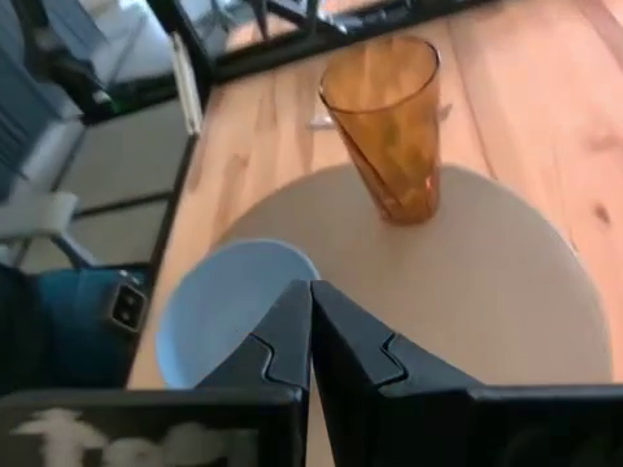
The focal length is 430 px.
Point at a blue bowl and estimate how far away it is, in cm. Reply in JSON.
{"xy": [222, 299], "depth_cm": 40.0}
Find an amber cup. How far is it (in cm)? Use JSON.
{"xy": [378, 86], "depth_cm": 35.5}
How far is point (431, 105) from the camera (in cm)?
30.0
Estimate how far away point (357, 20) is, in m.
0.631
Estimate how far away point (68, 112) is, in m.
3.088
